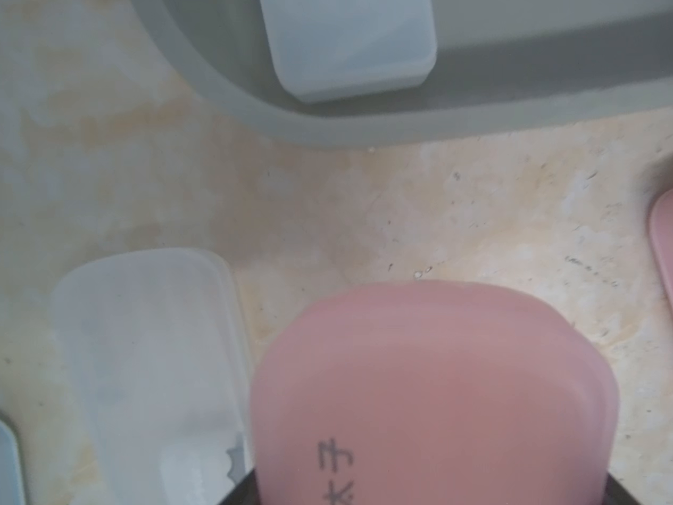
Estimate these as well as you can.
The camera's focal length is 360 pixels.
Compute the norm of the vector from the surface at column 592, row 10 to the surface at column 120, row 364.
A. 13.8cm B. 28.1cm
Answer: B
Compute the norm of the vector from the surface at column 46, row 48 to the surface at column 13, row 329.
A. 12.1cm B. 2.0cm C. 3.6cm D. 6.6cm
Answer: A
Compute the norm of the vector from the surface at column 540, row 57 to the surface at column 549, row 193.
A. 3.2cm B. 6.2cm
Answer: B
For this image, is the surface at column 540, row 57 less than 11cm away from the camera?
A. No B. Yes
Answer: A
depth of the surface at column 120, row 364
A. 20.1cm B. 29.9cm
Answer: A
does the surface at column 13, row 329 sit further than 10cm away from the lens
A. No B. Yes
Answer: B
